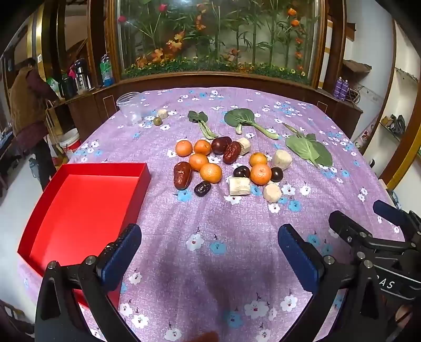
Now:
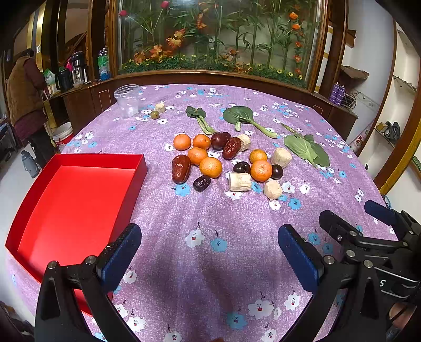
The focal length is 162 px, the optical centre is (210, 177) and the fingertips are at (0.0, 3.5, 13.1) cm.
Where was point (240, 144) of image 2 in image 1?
[240, 148]
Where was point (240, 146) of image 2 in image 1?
[240, 150]
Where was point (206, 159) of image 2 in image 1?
[206, 165]
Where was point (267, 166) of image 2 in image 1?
[266, 170]
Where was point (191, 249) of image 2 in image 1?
[191, 252]
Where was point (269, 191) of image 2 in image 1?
[267, 194]
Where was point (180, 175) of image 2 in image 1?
[181, 182]
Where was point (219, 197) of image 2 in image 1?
[219, 201]
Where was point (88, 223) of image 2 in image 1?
[96, 229]
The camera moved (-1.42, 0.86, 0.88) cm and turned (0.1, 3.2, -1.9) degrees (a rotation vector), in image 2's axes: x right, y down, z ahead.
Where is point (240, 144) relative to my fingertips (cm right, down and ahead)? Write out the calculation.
Match in image 1: (240, 148)
Lens distortion: small
With the camera's turn undone = (240, 148) rotated by (-0.1, -3.2, 1.9) degrees = (232, 149)
Disparity in x = 232 − 240 = -8 px, too small to triangulate
Depth ≈ 29.2 cm
Right of the camera ≈ 5.6 cm
Down from the camera ≈ -6.0 cm
Offset = (right, down, depth) − fingertips = (5.6, -6.0, 29.2) − (0.0, 3.5, 13.1) = (5.6, -9.5, 16.1) cm
Between the fingers? no
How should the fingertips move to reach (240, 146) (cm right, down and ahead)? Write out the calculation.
Match in image 1: (240, 150)
Lens distortion: small
With the camera's turn undone = (240, 150) rotated by (-0.1, -3.2, 1.9) degrees = (232, 151)
Disparity in x = 232 − 240 = -8 px, too small to triangulate
Depth ≈ 29.4 cm
Right of the camera ≈ 5.7 cm
Down from the camera ≈ -5.7 cm
Offset = (right, down, depth) − fingertips = (5.7, -5.7, 29.4) − (0.0, 3.5, 13.1) = (5.7, -9.2, 16.3) cm
Between the fingers? no
